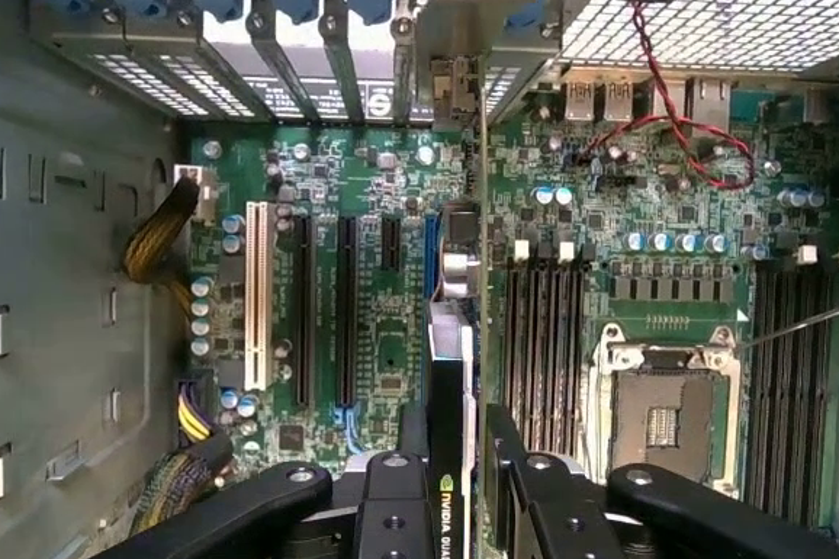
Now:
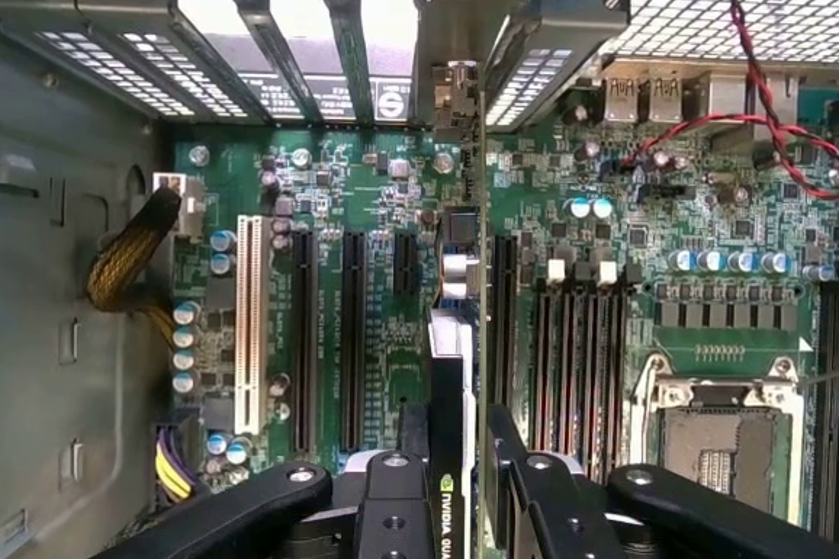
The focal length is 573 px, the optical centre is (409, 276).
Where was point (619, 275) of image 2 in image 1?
[576, 253]
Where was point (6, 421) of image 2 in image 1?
[65, 368]
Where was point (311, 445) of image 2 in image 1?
[310, 400]
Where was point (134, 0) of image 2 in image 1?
[169, 32]
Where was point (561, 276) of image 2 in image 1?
[525, 254]
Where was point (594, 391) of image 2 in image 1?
[556, 355]
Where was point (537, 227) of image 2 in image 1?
[508, 212]
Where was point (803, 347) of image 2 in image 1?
[740, 318]
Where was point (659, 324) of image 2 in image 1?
[614, 297]
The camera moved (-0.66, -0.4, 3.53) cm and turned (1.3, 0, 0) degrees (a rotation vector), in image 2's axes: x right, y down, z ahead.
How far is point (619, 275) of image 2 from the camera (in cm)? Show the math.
In image 1: (576, 253)
Lens distortion: small
With the camera's turn undone = (576, 253) rotated by (-1.3, 0, 0) degrees = (576, 266)
Parallax in x = 576 - 619 = -43 px
Pixels from centre = 576 - 409 = 167 px
Depth = (focal length * move right - pixels from centre * move ahead) / parallax = (573 * (-0.66) - 167 * 3.53) / (-43) = (-378.18 - 589.51) / (-43) = -967.69 / (-43) = 22.5 cm
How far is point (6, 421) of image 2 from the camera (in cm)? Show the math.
In image 1: (65, 368)
Lens distortion: small
With the camera's turn undone = (65, 368) rotated by (-1.3, 0, 0) degrees = (64, 381)
Parallax in x = 64 - 6 = 58 px
Pixels from centre = 64 - 409 = -345 px
Depth = (focal length * move right - pixels from centre * move ahead) / parallax = (573 * (-0.66) - (-345) * 3.53) / 58 = (-378.18 - (-1217.85)) / 58 = 839.67 / 58 = 14.5 cm
